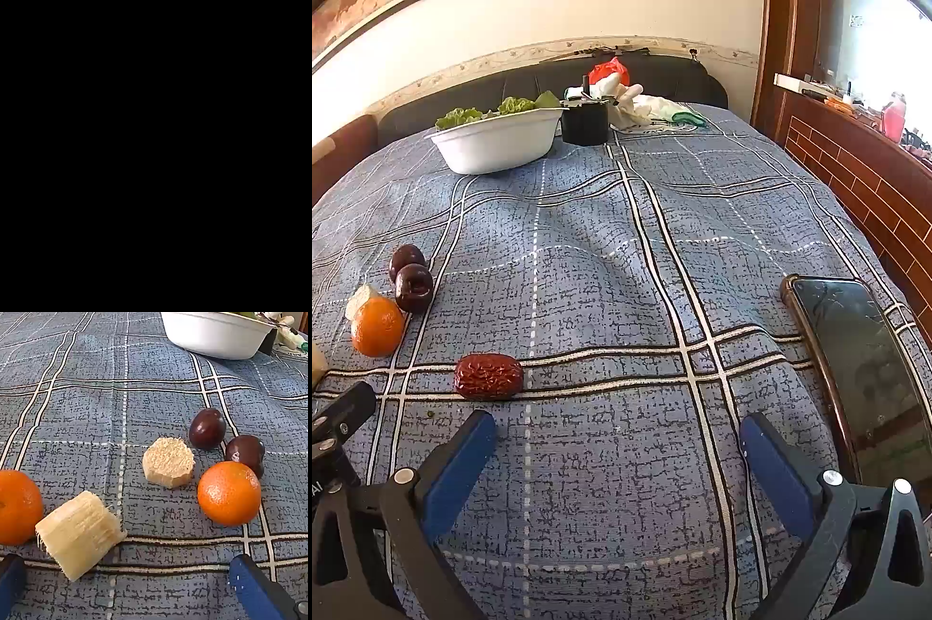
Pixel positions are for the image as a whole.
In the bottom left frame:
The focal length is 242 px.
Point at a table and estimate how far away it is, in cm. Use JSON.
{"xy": [114, 386], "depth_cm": 20.3}
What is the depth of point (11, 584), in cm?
8.9
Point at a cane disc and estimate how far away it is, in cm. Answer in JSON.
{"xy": [169, 462], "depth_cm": 13.2}
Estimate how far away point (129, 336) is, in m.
0.272
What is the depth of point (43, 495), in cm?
13.6
